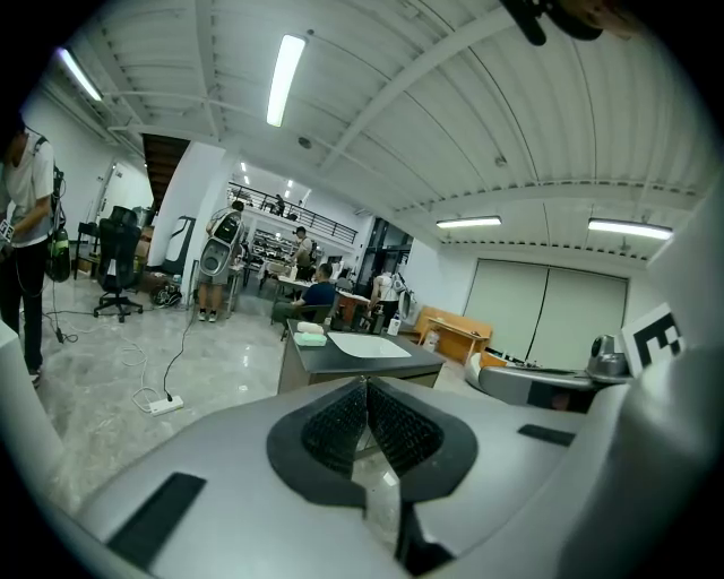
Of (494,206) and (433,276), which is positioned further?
(433,276)

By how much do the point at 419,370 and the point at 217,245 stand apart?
7.859ft

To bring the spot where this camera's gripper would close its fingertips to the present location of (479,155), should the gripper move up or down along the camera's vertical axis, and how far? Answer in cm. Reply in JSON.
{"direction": "up", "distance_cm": 166.0}

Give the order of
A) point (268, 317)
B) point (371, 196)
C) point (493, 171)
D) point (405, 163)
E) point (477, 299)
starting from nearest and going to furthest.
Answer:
point (493, 171), point (405, 163), point (268, 317), point (371, 196), point (477, 299)

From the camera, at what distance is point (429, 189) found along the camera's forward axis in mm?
2469

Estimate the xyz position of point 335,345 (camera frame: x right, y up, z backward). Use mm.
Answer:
(-132, -224, -725)

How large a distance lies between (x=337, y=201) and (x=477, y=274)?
4697mm

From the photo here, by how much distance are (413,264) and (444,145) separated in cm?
401.5

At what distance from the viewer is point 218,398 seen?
2.858ft

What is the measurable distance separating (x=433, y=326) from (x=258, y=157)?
5.015 m

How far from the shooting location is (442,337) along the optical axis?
3.952 metres

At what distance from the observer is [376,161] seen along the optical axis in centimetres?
216.9

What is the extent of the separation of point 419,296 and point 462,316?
1421 mm

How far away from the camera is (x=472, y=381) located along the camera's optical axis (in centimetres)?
235.7

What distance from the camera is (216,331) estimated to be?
1.671m

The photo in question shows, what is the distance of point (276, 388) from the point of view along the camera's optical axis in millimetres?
1252

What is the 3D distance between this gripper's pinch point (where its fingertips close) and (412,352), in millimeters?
921

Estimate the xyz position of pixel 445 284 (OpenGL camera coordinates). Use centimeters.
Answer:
(217.0, 27.2, -442.1)

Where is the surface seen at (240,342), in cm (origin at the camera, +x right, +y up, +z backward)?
(-146.3, -55.9, -170.4)

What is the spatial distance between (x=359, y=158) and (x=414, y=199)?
127.6 centimetres

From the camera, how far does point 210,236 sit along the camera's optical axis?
154.9cm

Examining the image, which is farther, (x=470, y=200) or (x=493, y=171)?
(x=470, y=200)

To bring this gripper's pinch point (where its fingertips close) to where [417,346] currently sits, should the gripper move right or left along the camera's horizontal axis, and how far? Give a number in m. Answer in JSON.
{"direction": "right", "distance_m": 0.341}

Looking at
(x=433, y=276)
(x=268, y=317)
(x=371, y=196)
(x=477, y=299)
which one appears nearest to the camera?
(x=268, y=317)

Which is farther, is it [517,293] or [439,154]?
[517,293]

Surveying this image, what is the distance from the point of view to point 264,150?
6.759 ft

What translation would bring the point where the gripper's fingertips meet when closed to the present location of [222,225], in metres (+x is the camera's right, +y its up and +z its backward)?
(-1.694, 0.865, -1.479)
